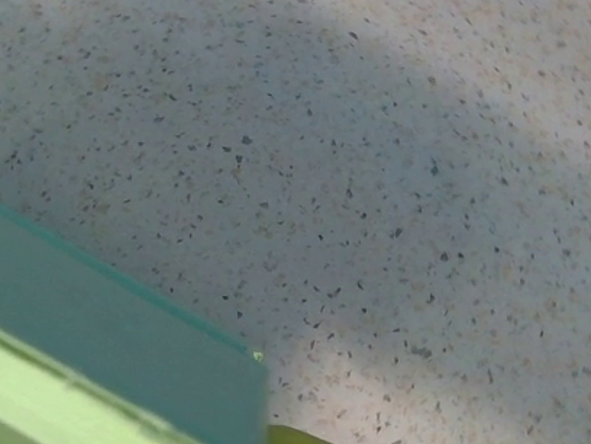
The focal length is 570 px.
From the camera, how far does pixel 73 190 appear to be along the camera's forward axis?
0.226m

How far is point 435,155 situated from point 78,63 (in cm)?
15.9

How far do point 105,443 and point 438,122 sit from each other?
0.182 meters

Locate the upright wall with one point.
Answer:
(47,311)

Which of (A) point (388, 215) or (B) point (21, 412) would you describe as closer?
(B) point (21, 412)

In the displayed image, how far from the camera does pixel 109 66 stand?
0.246 m

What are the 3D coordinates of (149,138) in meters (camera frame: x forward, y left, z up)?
(0.236, 0.061, 0.035)

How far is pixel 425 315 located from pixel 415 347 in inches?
0.51

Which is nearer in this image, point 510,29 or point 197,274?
point 197,274

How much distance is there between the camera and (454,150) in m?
0.242

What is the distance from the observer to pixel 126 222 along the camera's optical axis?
8.78 inches

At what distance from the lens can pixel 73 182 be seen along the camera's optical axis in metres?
0.227

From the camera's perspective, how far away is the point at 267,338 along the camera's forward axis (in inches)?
8.33

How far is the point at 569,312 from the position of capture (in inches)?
8.75

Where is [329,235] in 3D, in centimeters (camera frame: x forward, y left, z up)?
(22.6, -1.3, -0.6)

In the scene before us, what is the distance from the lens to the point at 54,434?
19.2cm

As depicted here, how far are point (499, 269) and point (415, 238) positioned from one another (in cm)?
3.4

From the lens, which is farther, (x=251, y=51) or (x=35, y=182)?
(x=251, y=51)
